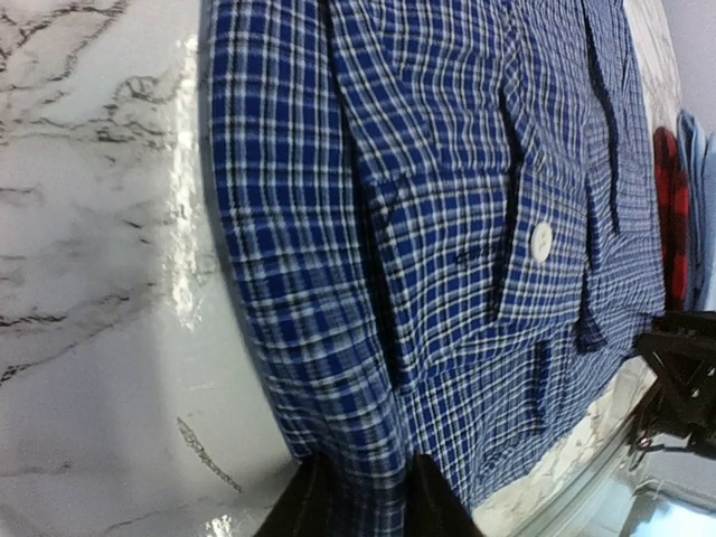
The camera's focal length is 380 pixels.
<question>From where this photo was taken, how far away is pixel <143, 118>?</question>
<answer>approx. 6.5 centimetres</answer>
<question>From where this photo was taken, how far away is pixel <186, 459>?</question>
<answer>approx. 7.7 centimetres</answer>
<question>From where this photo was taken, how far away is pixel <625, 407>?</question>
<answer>approx. 29.2 centimetres</answer>
